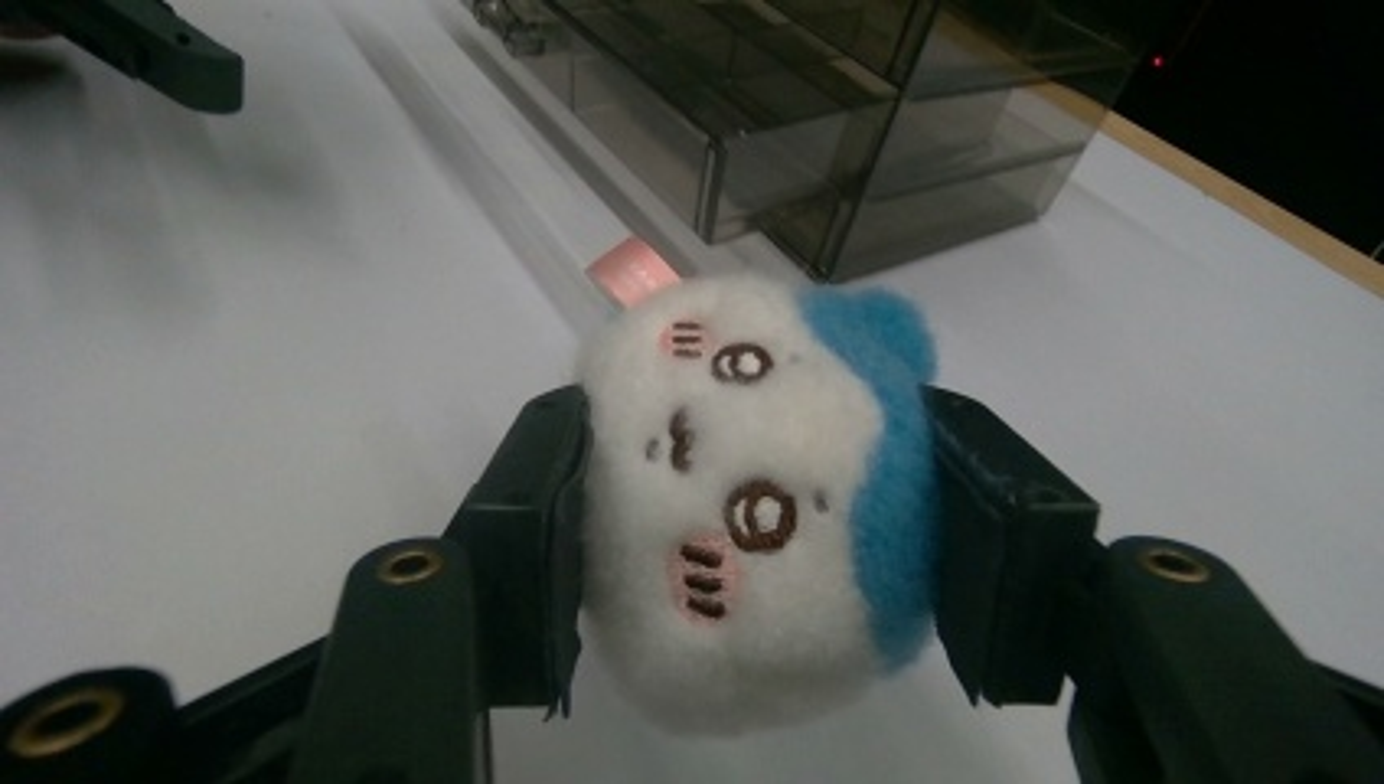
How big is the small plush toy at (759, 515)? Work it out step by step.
True size ≈ 5.5 cm
Edges: (756, 278), (762, 726)
Size in pixels = √((762 − 756)² + (726 − 278)²) = 448 px
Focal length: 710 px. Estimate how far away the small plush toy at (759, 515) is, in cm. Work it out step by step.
Distance = focal length × true size ÷ size in pixels = 710 × 5.5 ÷ 448 = 8.7 cm
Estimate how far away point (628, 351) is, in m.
0.088
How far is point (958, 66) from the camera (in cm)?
20.4
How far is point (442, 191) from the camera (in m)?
0.250
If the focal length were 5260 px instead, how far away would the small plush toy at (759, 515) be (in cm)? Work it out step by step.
Distance = focal length × true size ÷ size in pixels = 5260 × 5.5 ÷ 448 = 64.6 cm
